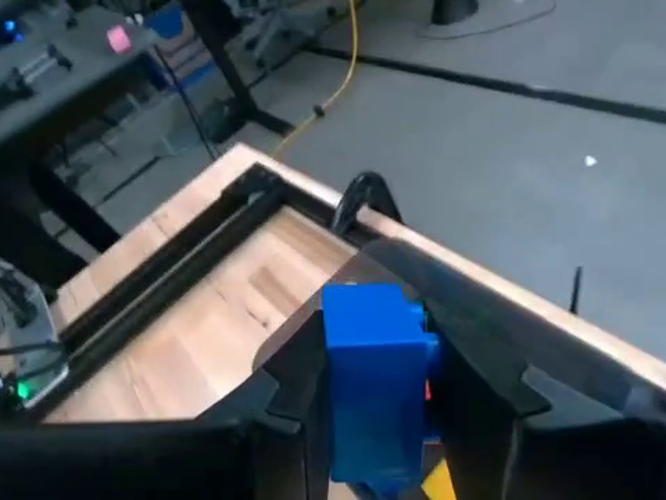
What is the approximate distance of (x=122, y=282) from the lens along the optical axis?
53.3 centimetres

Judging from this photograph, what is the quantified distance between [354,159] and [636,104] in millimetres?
1132

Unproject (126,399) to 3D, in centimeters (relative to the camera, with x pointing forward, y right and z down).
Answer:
(43.8, -19.9, 14.4)

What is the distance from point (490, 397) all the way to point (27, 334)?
591 mm

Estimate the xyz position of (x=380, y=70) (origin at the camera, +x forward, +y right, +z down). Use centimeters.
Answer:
(258.6, 27.8, -103.6)

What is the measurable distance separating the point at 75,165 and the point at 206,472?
368.7cm

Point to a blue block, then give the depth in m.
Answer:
(375,364), 0.085 m

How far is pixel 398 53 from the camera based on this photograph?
264.2 centimetres

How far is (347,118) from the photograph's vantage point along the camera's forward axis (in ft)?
7.75

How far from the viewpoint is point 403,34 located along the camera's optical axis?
2.80 meters

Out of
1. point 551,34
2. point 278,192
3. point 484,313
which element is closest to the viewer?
point 484,313

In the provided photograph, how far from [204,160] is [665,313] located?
2220mm

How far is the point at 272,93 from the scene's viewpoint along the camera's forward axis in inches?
115.75

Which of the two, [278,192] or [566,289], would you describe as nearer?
[278,192]

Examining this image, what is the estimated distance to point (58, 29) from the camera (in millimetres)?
974

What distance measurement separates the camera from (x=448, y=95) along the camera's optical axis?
215.1cm

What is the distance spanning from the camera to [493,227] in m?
1.52

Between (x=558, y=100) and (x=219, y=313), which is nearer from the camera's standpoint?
(x=219, y=313)
